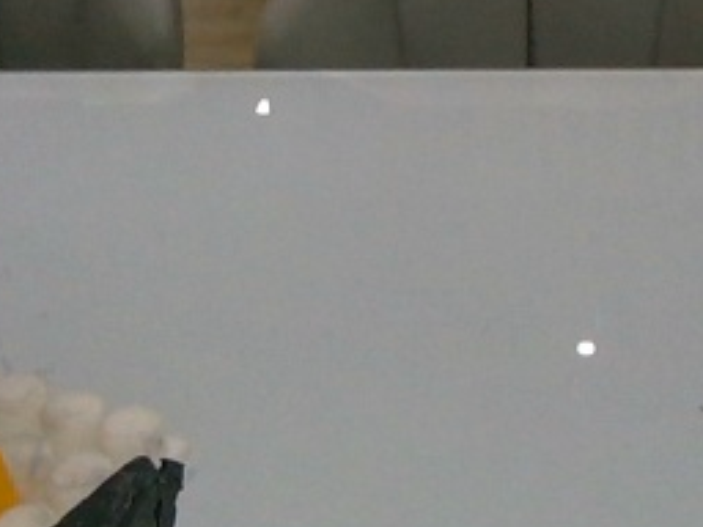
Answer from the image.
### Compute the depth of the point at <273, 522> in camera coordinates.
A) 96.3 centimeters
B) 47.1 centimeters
B) 47.1 centimeters

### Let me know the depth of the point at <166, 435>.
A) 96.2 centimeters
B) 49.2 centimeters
B) 49.2 centimeters

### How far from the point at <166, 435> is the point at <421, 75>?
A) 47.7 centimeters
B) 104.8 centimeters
A) 47.7 centimeters

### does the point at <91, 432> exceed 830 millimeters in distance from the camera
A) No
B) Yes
A) No

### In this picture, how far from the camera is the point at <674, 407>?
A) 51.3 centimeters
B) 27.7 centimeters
A) 51.3 centimeters

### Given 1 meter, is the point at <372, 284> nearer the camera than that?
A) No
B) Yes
B) Yes

